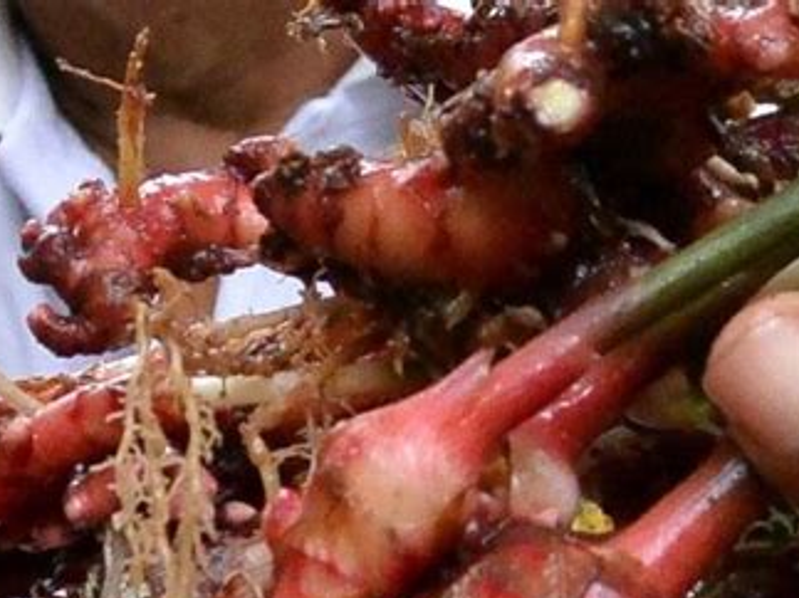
Seen from the camera, the mud-covered root at (419, 221) lies at a depth of 342 mm.
